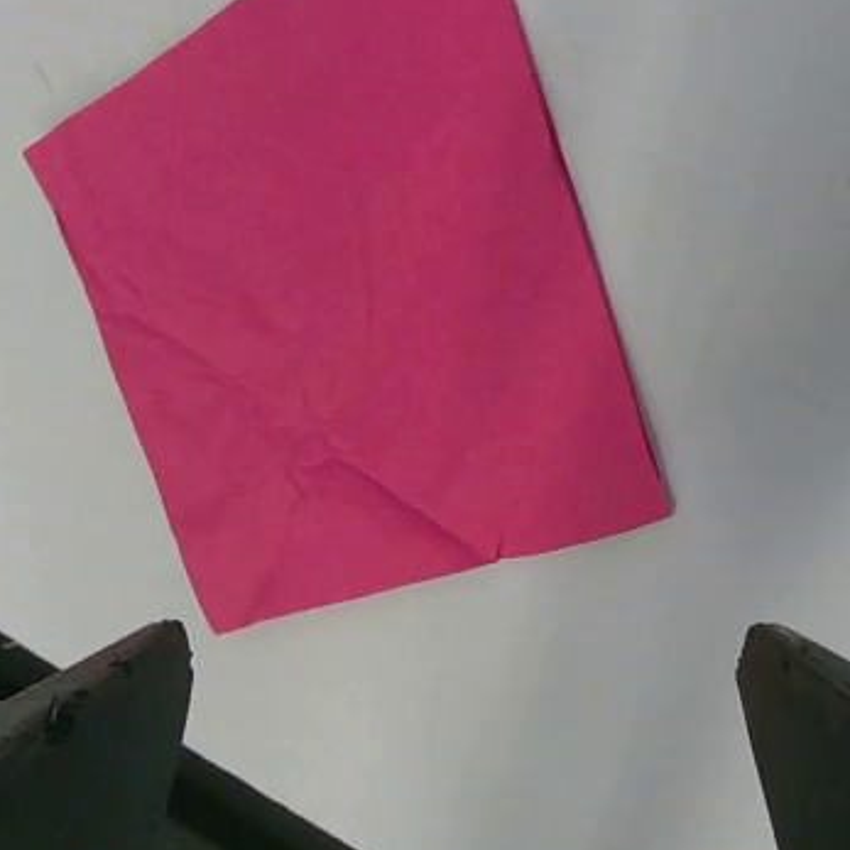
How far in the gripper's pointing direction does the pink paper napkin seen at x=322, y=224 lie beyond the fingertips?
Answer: About 19.7 centimetres
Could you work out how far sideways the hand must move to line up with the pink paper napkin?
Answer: Left by 4.8 centimetres
